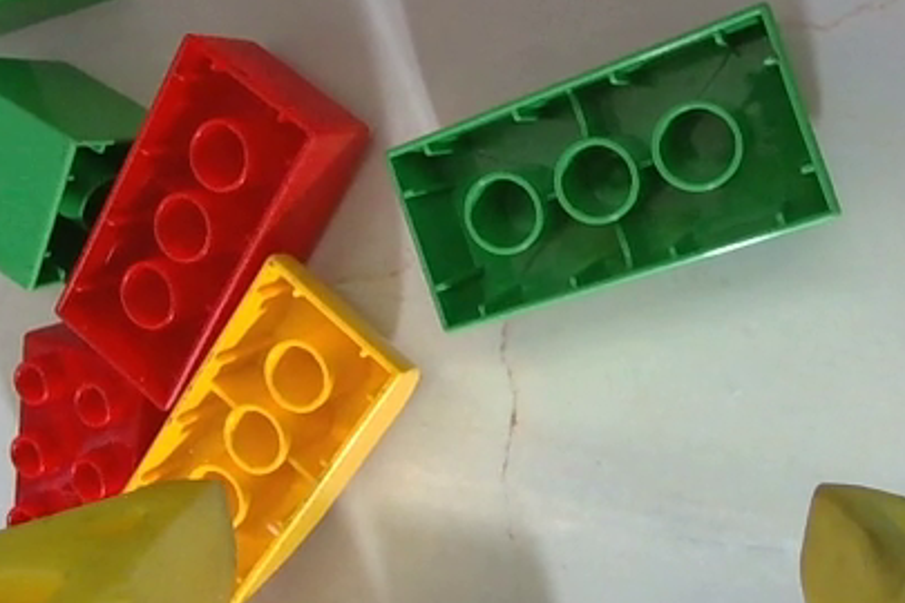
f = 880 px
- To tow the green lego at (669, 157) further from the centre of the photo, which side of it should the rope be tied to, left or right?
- Right
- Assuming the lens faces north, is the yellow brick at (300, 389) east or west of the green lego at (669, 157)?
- West
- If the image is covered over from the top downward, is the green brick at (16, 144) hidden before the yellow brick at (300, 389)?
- Yes
